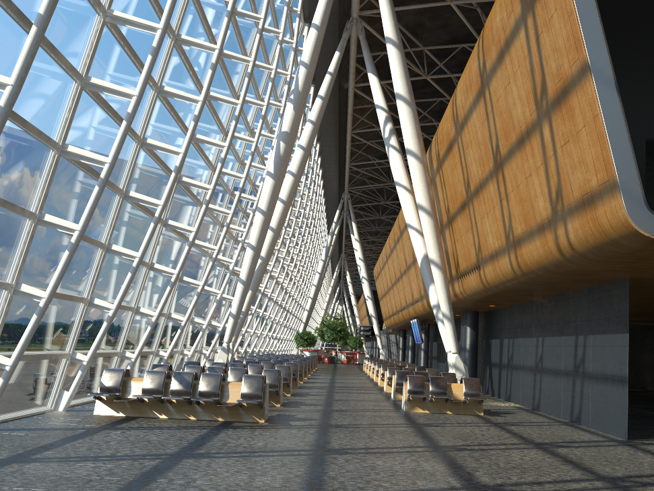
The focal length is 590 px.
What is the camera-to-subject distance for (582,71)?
825 cm

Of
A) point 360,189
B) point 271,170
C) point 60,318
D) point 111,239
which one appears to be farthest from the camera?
point 360,189

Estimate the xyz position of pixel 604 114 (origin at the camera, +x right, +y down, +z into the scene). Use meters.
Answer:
(3.63, -1.70, 7.98)

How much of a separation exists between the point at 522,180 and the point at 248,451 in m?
6.99

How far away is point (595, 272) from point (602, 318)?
1979mm

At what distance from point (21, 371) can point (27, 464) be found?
12.6 ft

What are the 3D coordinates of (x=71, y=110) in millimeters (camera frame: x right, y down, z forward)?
(-3945, -2054, 9416)

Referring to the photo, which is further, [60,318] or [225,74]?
[225,74]

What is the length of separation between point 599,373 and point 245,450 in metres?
7.94

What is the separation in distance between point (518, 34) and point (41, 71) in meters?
7.39

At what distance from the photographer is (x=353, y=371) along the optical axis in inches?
1430

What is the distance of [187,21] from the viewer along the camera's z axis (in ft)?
42.9

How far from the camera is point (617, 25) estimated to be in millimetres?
12670

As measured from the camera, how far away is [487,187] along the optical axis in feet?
43.8

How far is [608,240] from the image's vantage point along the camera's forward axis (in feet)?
27.9

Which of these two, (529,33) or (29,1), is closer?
(29,1)

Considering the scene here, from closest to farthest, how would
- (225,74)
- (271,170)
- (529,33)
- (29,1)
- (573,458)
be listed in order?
1. (29,1)
2. (573,458)
3. (529,33)
4. (225,74)
5. (271,170)

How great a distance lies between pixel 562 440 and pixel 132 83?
1012 centimetres

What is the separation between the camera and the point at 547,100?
375 inches

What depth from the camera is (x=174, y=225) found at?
14553 mm

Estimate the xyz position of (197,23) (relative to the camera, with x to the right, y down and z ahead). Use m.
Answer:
(-2.85, -4.85, 13.66)

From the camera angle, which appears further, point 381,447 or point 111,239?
point 111,239

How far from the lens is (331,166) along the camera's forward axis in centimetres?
4243
